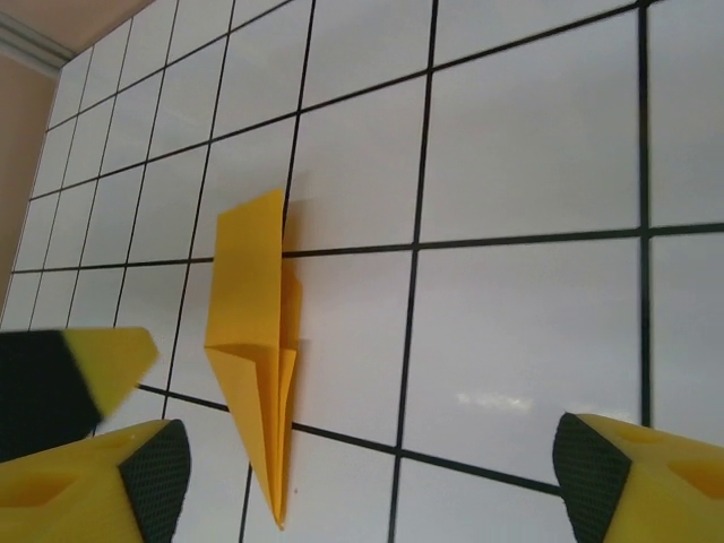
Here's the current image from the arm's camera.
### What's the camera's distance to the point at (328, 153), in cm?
about 27.9cm

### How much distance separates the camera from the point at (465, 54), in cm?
about 23.3cm

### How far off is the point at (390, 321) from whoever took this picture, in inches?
about 9.0in

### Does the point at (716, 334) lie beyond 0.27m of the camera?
no

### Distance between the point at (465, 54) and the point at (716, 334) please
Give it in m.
about 0.172m

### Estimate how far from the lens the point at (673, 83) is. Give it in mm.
about 174mm

